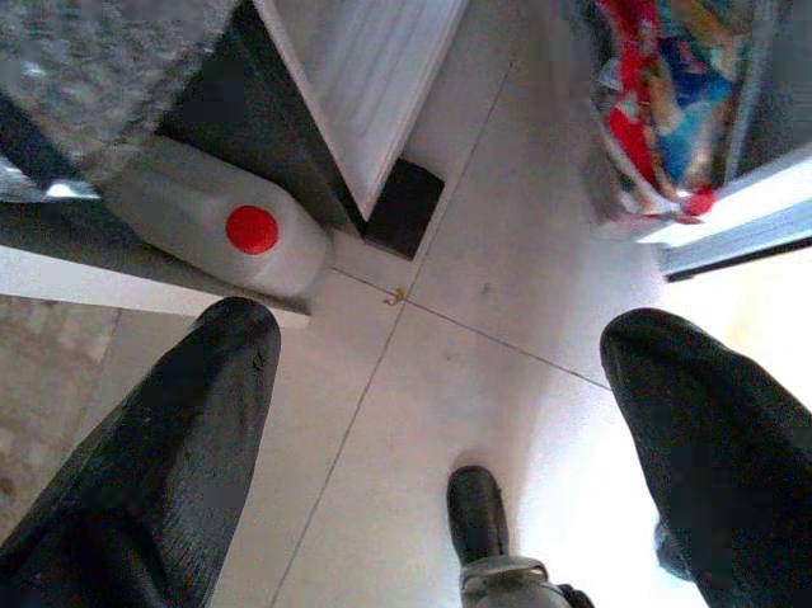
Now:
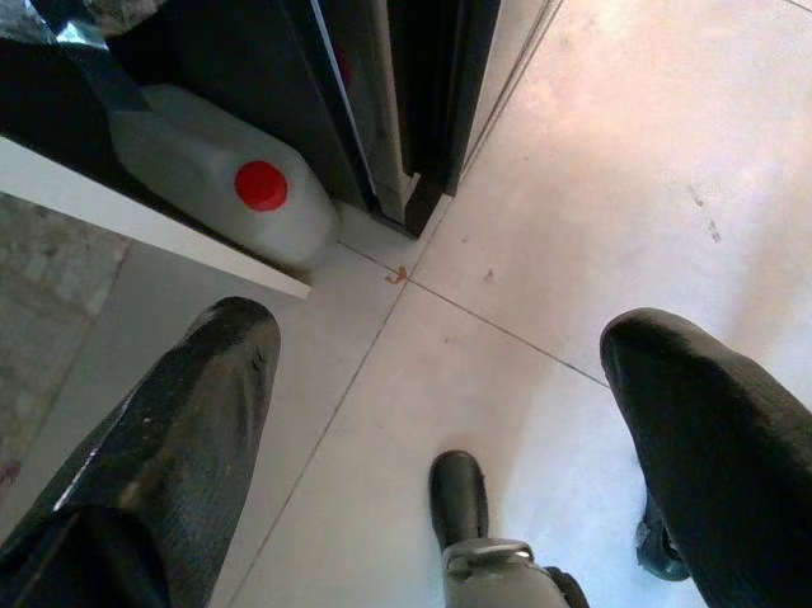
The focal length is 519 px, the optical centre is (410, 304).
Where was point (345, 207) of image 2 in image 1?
[336, 234]
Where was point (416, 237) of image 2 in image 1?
[410, 259]
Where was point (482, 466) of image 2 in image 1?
[498, 480]
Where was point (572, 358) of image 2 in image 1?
[575, 365]
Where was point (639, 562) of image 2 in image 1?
[660, 564]
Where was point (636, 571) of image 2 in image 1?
[656, 573]
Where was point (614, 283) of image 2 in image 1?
[610, 287]
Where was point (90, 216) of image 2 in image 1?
[87, 289]
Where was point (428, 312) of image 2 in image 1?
[429, 332]
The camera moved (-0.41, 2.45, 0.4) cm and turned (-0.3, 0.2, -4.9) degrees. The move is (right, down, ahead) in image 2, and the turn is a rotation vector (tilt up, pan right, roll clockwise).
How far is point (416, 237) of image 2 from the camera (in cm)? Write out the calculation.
In image 1: (410, 259)
Lens distortion: small
Without the rotation = (410, 259) rotated by (0.3, -0.2, 4.9) degrees = (412, 256)
Disparity in y = 256 - 237 = 19 px
Pixels from centre = 256 - 304 = -48 px
Depth = (focal length · move down - pixels from centre · move ahead) / disparity = (519 · 2.45 - (-48) · 0.4) / 19 = (1271.55 - (-19.2)) / 19 = 1290.75 / 19 = 67.9 cm
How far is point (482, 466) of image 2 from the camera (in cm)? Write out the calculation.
In image 1: (498, 480)
Lens distortion: small
Without the rotation = (498, 480) rotated by (0.3, -0.2, 4.9) degrees = (481, 484)
Disparity in y = 484 - 466 = 18 px
Pixels from centre = 484 - 304 = 180 px
Depth = (focal length · move down - pixels from centre · move ahead) / disparity = (519 · 2.45 - 180 · 0.4) / 18 = (1271.55 - 72) / 18 = 1199.55 / 18 = 66.6 cm
